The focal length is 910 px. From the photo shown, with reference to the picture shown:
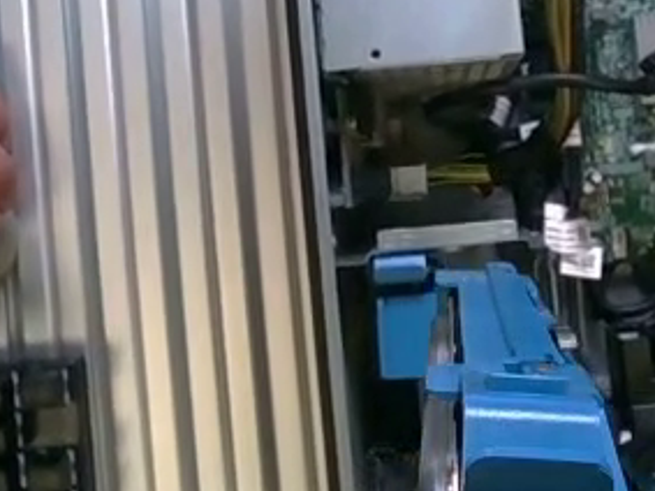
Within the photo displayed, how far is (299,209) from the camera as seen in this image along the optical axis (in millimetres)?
459

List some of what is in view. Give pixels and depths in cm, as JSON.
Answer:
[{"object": "blue carrier", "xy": [533, 487], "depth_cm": 10.4}]

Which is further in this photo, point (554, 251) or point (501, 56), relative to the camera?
point (554, 251)

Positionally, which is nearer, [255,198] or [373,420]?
[373,420]

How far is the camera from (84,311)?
0.48 meters

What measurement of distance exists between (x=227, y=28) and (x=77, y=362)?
17.9 centimetres

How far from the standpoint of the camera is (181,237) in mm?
468

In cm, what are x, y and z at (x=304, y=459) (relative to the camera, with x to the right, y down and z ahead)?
(-1.0, 10.5, 46.9)

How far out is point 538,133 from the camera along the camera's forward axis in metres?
0.35

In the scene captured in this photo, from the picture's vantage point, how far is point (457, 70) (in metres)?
0.30

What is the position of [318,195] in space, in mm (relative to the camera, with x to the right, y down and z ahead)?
(-2, -16, 280)

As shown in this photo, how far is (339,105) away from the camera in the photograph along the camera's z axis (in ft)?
0.99

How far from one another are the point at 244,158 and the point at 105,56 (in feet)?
0.29

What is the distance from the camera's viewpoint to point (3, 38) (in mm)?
472

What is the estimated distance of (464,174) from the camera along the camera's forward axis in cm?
35.3

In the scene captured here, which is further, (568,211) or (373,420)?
(568,211)

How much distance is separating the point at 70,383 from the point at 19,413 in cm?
2.6

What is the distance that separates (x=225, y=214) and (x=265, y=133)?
0.04 meters
